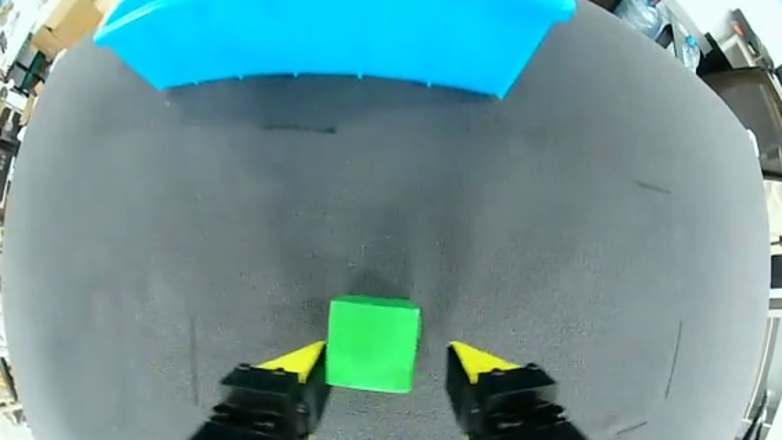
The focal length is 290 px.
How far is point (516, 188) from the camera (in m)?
0.123
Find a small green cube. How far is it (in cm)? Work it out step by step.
Location: (372, 332)
Endpoints: (327, 339), (417, 347)
Apparent size = sqrt((417 - 327)**2 + (347 - 339)**2) = 90 px
Real size ~ 2.8 cm
Distance from the camera = focal length * real size / apparent size = 290 * 2.8 / 90 = 9.0 cm
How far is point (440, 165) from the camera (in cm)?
12.3
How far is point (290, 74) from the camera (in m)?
0.126
